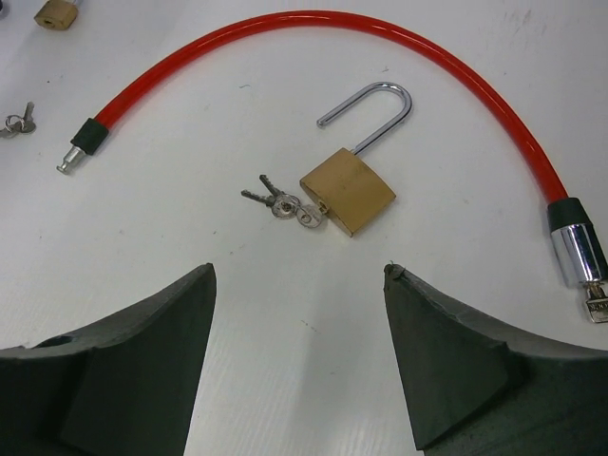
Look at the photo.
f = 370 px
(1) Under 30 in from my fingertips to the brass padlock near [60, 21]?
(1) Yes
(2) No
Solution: (1)
